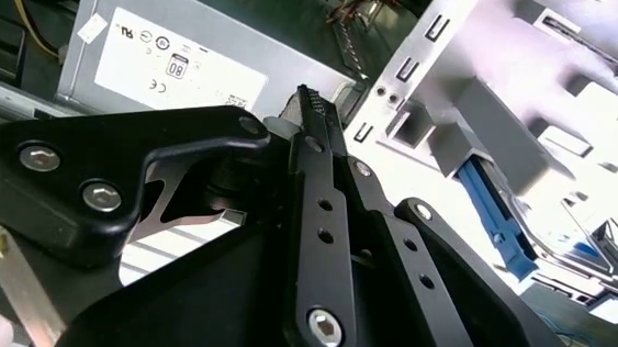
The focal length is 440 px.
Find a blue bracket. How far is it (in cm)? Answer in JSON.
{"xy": [505, 232], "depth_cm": 30.3}
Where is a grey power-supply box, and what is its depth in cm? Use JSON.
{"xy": [183, 25], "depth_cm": 20.3}
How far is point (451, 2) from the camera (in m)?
0.180
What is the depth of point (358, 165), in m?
0.130
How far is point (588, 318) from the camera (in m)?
1.736
